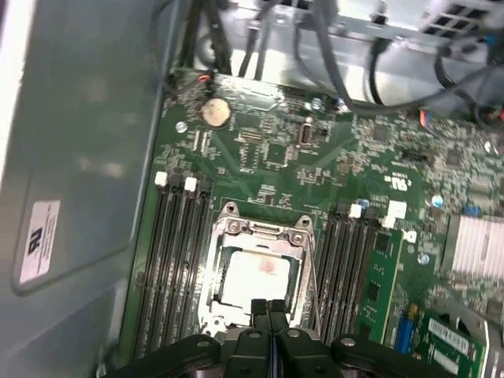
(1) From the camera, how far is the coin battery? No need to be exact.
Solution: 223 mm
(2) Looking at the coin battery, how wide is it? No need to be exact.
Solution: 21 mm
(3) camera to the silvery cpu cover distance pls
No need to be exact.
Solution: 223 mm
